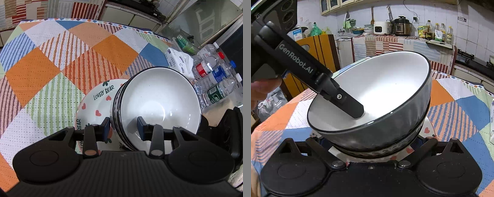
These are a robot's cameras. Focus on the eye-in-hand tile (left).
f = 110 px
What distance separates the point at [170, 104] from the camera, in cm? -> Approximately 17.5 cm
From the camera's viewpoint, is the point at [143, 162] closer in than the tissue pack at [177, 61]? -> Yes
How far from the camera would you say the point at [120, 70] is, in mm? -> Approximately 314 mm
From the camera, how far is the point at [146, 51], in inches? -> Approximately 16.1 in
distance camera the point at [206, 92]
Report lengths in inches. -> Approximately 14.8 in
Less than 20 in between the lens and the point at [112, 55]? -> Yes
